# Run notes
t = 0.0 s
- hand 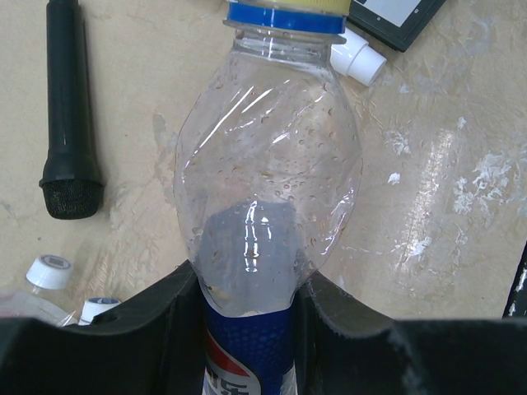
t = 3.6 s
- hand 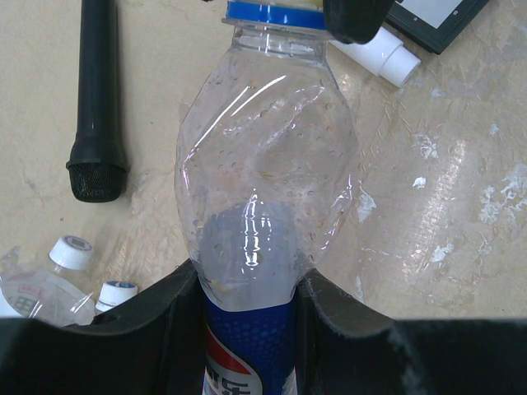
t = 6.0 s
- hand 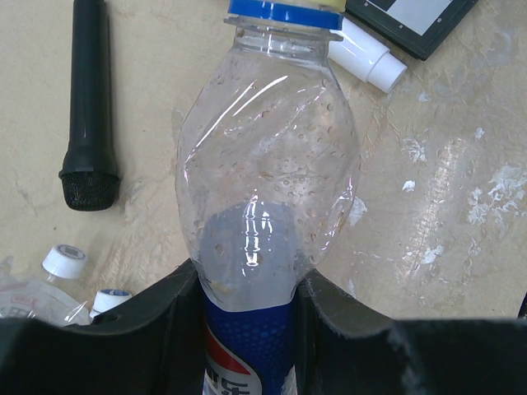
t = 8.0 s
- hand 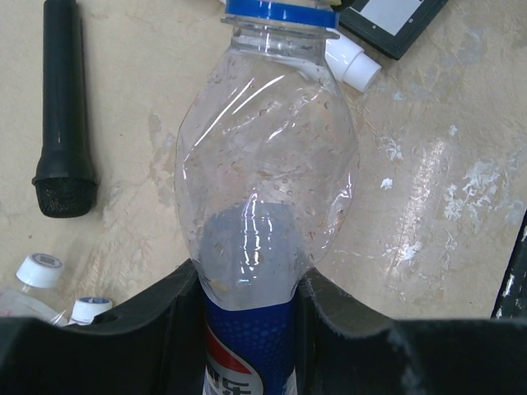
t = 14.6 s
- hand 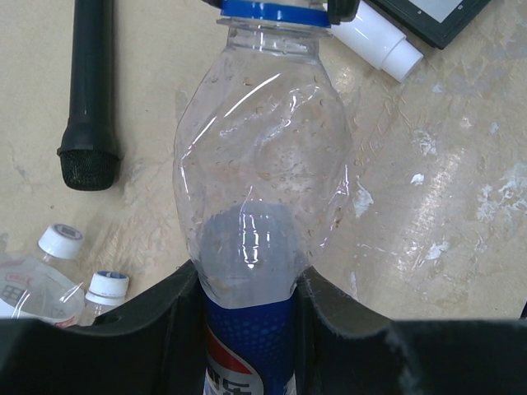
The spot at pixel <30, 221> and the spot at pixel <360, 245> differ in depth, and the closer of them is the spot at pixel <360, 245>.
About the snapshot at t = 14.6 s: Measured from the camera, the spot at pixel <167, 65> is 12.2 inches away.
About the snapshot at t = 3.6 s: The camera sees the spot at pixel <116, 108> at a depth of 12.2 inches.
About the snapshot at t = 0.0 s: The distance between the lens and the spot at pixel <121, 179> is 12.3 inches.
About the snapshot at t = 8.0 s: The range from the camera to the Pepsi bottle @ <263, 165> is 3.4 inches.
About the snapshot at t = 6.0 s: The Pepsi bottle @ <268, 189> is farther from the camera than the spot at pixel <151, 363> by 1.0 inches.
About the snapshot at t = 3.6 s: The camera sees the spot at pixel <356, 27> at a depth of 2.7 inches.
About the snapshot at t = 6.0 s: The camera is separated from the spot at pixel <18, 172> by 13.6 inches.
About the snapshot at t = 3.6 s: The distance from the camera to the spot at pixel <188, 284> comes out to 3.8 inches.
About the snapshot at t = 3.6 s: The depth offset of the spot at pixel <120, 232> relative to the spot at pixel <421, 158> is 2.0 inches.
